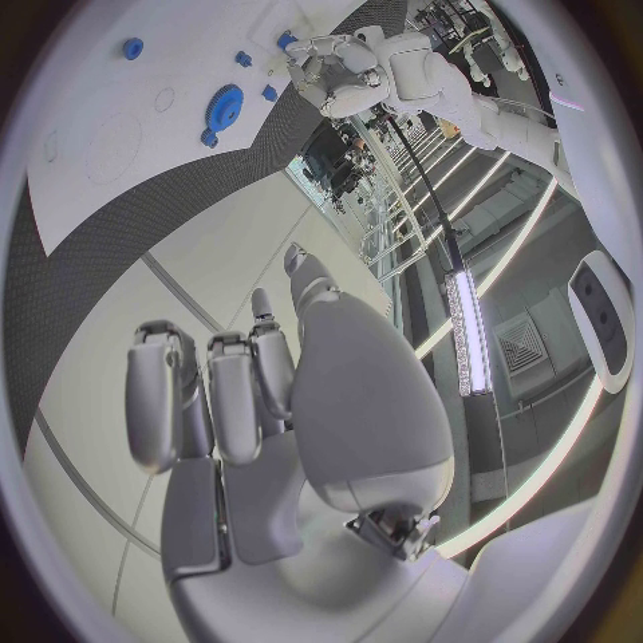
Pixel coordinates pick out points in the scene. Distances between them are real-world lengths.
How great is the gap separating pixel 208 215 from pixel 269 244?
1.400 feet

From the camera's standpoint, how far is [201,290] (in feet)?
2.624

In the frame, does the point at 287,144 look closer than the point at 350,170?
Yes

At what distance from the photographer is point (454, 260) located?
56.9cm

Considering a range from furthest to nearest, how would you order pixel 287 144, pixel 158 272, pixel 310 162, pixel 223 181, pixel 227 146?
pixel 310 162 > pixel 158 272 > pixel 287 144 > pixel 223 181 > pixel 227 146

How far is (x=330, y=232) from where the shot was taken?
4.492 ft

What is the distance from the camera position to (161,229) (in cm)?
23.1

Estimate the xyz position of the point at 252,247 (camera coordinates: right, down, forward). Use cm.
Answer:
(-38.6, -36.2, 103.8)

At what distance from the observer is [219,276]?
2.876 feet

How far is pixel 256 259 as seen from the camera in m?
1.066

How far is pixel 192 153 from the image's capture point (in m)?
0.179

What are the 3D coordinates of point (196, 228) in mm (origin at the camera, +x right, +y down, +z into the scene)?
(-613, -381, 767)

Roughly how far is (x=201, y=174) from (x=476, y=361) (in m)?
0.820

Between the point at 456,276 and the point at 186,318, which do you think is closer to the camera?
the point at 456,276

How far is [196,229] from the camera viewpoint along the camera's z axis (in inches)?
30.19

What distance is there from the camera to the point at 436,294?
2.489 metres

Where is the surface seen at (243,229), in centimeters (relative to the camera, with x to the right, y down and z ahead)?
(-43.1, -43.5, 97.9)

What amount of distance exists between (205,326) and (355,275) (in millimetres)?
1159

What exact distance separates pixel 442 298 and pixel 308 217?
7.462ft

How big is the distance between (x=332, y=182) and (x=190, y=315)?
1.787 metres

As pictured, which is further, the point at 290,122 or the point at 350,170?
the point at 350,170

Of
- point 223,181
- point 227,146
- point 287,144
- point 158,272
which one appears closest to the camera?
point 227,146

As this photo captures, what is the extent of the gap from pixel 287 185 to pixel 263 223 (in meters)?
0.314
